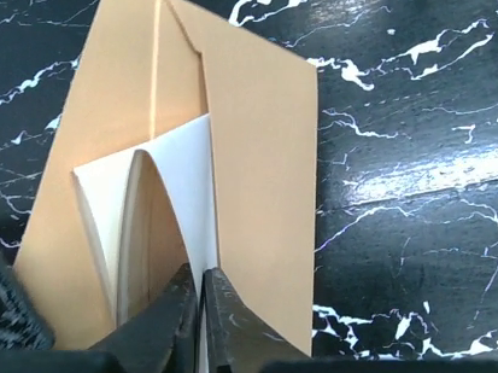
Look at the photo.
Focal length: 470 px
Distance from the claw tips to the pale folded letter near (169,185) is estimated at 32 mm.
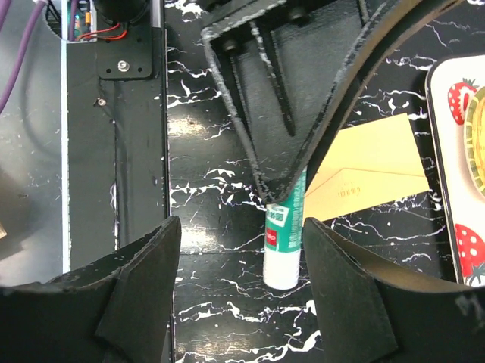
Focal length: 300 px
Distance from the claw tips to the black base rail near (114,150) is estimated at 290 mm.
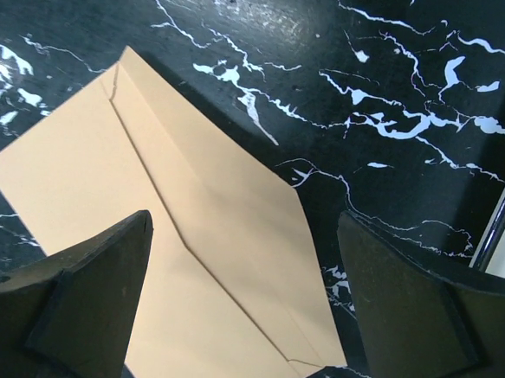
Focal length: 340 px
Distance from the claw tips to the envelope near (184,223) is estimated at 65 mm.
